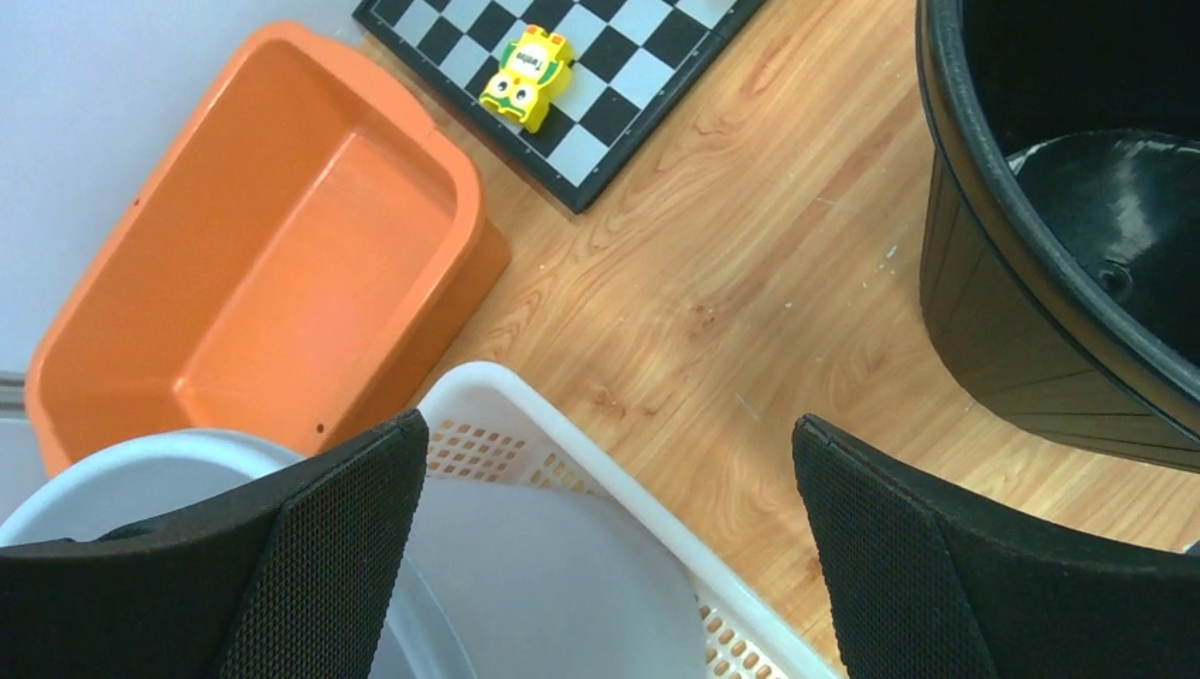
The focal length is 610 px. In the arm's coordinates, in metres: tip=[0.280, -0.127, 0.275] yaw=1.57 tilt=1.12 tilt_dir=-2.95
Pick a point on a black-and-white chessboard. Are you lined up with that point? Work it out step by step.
Black-and-white chessboard: pixel (647, 43)
Going straight down, the gripper lands at: (761, 456)
Error right in the image: about -0.068 m
Error up in the image: about 0.292 m
Image right, in the arm's axes = (cos(yaw), sin(yaw)) = (cos(1.57), sin(1.57)) = (0.001, 1.000)
Image up, in the arm's axes = (-sin(yaw), cos(yaw)) = (-1.000, 0.001)
Move = error right * image right + error up * image up = -0.068 * (0.001, 1.000) + 0.292 * (-1.000, 0.001) = (-0.292, -0.068) m
Goal = tip + move = (0.280, -0.127) + (-0.292, -0.068) = (-0.012, -0.195) m
Length of the move = sqrt((-0.292)^2 + (-0.068)^2) = 0.300 m
Lined up (within 0.02 m)? 0.300 >= 0.02, so no
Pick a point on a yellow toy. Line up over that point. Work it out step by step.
Yellow toy: pixel (531, 78)
Going straight down, the gripper lands at: (761, 456)
Error right in the image: about -0.151 m
Error up in the image: about 0.270 m
Image right, in the arm's axes = (cos(yaw), sin(yaw)) = (cos(1.57), sin(1.57)) = (0.001, 1.000)
Image up, in the arm's axes = (-sin(yaw), cos(yaw)) = (-1.000, 0.001)
Move = error right * image right + error up * image up = -0.151 * (0.001, 1.000) + 0.270 * (-1.000, 0.001) = (-0.270, -0.151) m
Goal = tip + move = (0.280, -0.127) + (-0.270, -0.151) = (0.010, -0.278) m
Length of the move = sqrt((-0.270)^2 + (-0.151)^2) = 0.309 m
Lined up already (within 0.02 m)? 0.309 >= 0.02, so no
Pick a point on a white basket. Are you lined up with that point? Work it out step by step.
White basket: pixel (505, 439)
Going straight down, the gripper lands at: (761, 456)
Error right in the image: about -0.162 m
Error up in the image: about 0.008 m
Image right, in the arm's axes = (cos(yaw), sin(yaw)) = (cos(1.57), sin(1.57)) = (0.001, 1.000)
Image up, in the arm's axes = (-sin(yaw), cos(yaw)) = (-1.000, 0.001)
Move = error right * image right + error up * image up = -0.162 * (0.001, 1.000) + 0.008 * (-1.000, 0.001) = (-0.008, -0.162) m
Goal = tip + move = (0.280, -0.127) + (-0.008, -0.162) = (0.272, -0.289) m
Length of the move = sqrt((-0.008)^2 + (-0.162)^2) = 0.162 m
Lined up (within 0.02 m)? 0.162 >= 0.02, so no
